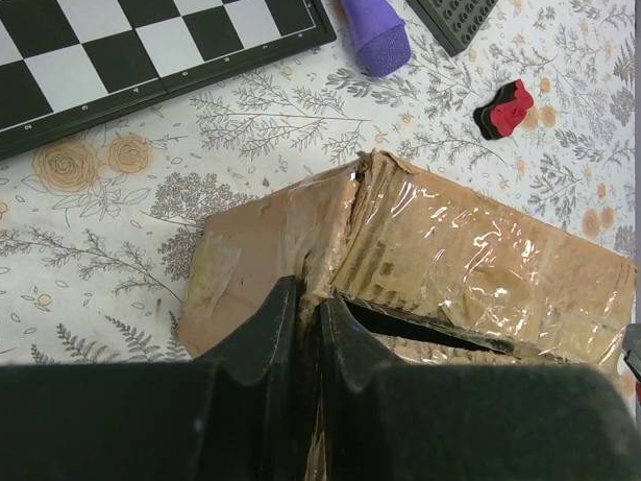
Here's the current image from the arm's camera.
> Is the surface at (511, 186) more in the foreground than the surface at (383, 264)?
no
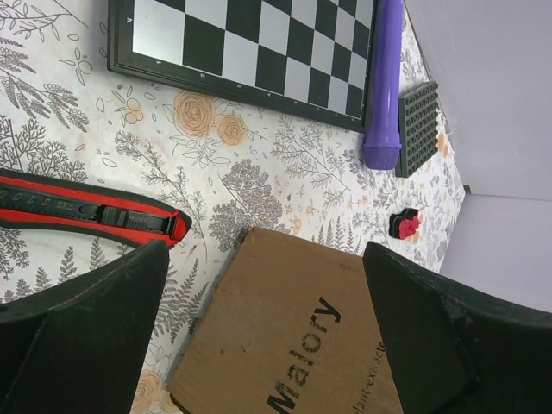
> Is the surface at (298, 80) more in the foreground than the surface at (398, 46)?
yes
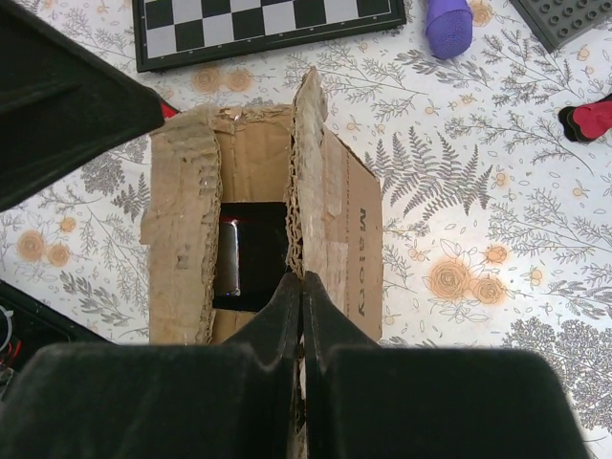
> Is the surface at (549, 264) more in the foreground than the surface at (354, 273)?
no
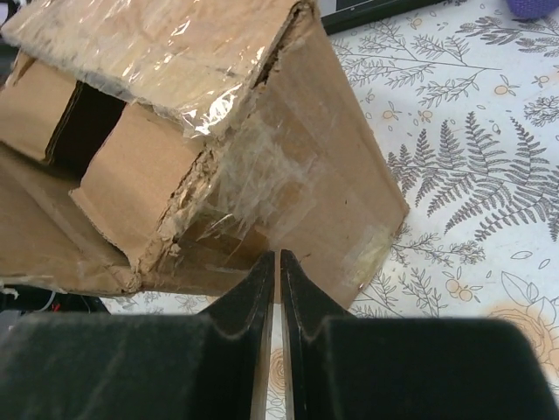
> Is the surface at (462, 121) more in the foreground than the surface at (364, 180)?
no
